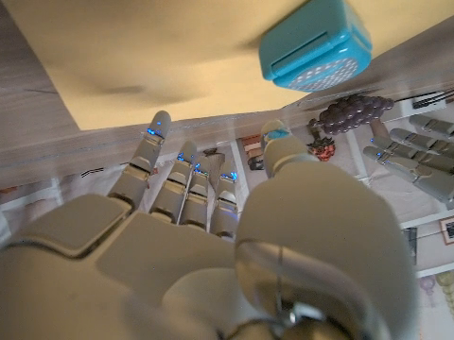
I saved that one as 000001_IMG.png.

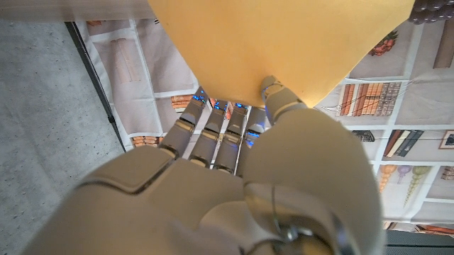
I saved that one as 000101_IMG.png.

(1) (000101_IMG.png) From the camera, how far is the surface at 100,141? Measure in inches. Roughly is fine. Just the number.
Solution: 28
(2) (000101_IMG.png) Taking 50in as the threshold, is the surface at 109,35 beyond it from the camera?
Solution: no
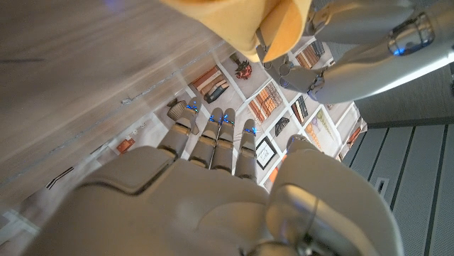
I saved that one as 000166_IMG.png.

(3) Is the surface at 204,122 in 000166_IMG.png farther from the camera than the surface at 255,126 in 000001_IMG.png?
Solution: yes
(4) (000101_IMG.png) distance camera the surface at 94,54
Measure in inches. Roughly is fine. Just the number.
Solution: 22
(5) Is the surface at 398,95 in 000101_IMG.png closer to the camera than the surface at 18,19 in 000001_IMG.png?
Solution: no
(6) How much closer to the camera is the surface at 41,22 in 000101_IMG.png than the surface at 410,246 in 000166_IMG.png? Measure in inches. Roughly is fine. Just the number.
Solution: 26
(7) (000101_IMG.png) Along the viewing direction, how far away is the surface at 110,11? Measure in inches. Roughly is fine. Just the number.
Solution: 16
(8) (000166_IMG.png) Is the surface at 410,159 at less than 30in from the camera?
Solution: no
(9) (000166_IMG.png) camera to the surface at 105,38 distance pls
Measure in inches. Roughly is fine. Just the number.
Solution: 3
